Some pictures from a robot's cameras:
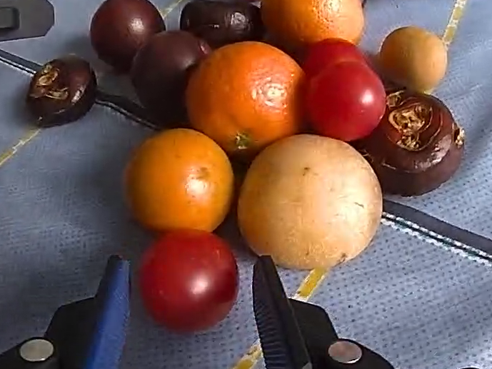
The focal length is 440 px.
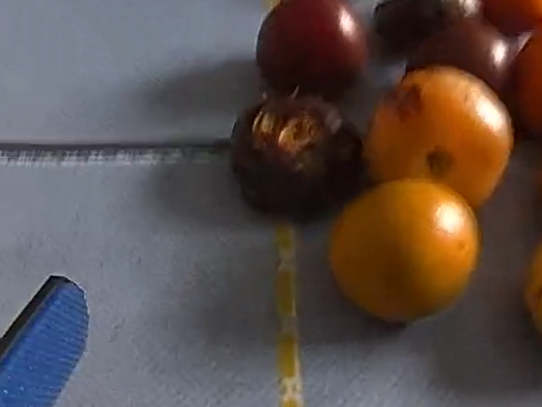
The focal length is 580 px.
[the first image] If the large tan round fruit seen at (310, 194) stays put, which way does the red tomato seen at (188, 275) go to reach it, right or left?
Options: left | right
right

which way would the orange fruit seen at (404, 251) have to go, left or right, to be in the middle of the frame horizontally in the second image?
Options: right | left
left

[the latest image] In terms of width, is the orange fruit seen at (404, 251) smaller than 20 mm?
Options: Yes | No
No

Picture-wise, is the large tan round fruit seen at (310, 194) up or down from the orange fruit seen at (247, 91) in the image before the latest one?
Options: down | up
down

